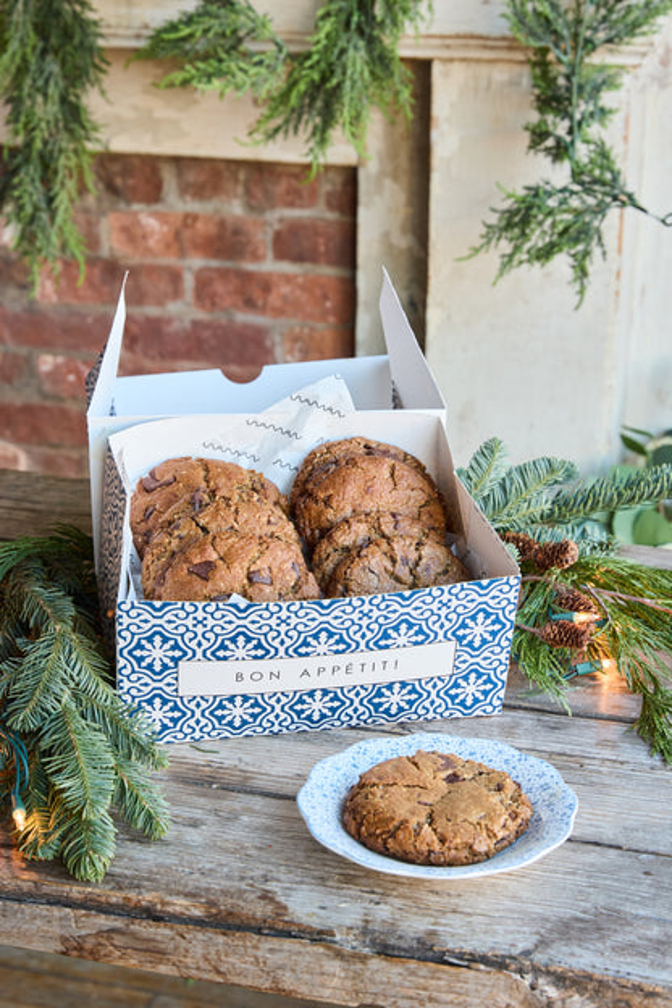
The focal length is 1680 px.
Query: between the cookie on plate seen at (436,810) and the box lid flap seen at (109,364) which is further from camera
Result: It's the box lid flap.
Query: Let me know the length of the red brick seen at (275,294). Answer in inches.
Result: About 7 in.
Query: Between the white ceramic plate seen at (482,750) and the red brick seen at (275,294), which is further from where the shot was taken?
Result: It would be the red brick.
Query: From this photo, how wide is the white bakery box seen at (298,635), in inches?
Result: Close to 10 in.
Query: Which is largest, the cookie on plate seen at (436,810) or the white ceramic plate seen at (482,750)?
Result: Going with the white ceramic plate.
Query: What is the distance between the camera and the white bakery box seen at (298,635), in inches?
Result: It's about 38 in away.
